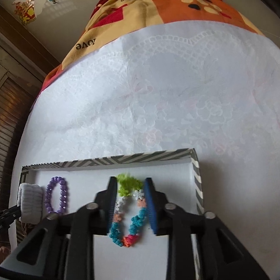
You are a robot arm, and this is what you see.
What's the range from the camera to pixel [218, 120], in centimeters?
Depth: 14.2 centimeters.
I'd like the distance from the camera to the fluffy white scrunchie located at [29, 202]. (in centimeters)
14.9 centimeters, roughly.
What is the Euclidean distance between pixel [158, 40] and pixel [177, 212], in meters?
Approximately 0.226 meters.
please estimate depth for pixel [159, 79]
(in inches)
I'd estimate 6.8 inches.
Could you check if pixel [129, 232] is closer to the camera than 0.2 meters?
yep
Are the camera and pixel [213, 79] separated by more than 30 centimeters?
nope
